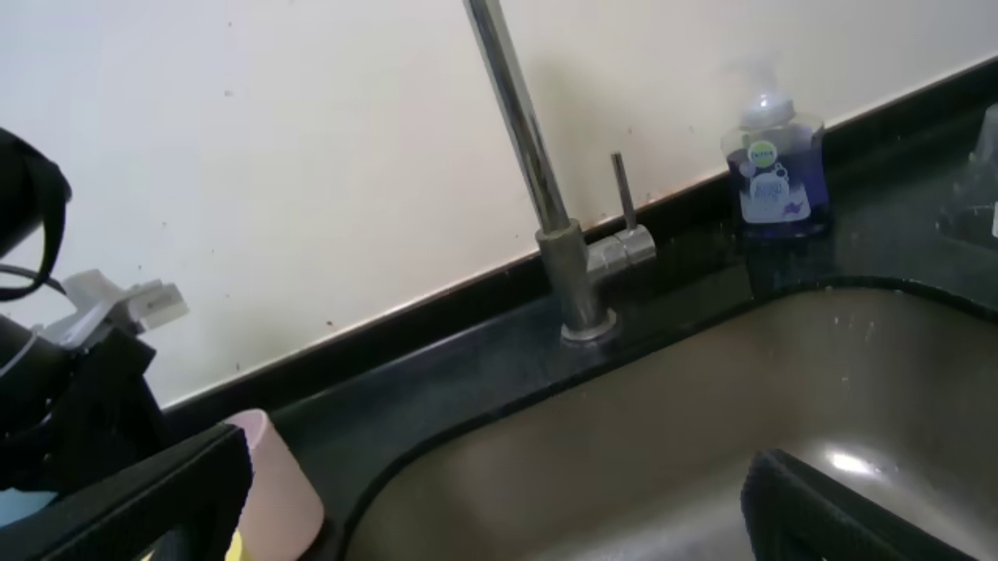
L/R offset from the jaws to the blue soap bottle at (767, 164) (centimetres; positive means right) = +17.8
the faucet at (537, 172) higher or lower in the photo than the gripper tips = higher
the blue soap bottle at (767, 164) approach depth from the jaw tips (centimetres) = 30.5
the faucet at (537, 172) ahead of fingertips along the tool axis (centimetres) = 25.8
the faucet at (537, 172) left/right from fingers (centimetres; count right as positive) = +0.8
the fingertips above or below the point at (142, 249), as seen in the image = below
